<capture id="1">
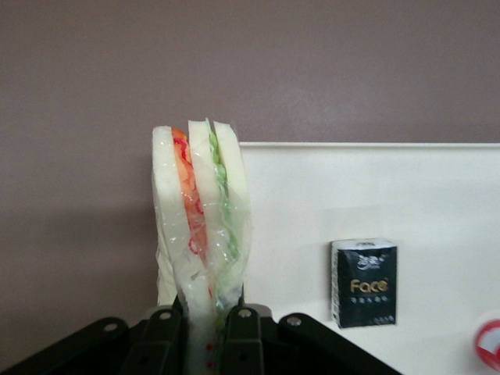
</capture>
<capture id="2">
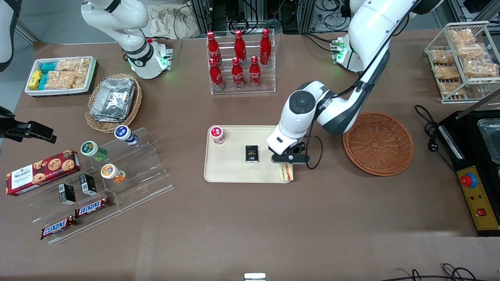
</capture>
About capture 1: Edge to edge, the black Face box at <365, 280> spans 0.057m.
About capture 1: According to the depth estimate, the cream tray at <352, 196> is 0.288m from the camera.
